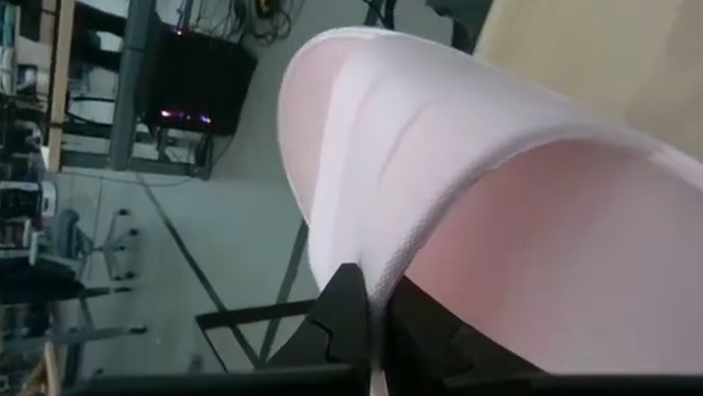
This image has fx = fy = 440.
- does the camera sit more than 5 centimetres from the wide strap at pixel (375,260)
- yes
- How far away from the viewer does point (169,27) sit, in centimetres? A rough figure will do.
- around 202 centimetres
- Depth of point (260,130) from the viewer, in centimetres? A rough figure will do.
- around 218 centimetres
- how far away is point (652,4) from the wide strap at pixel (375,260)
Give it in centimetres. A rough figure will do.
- around 21 centimetres
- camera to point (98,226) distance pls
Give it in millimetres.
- around 3836 millimetres
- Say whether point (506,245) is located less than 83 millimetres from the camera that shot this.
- no
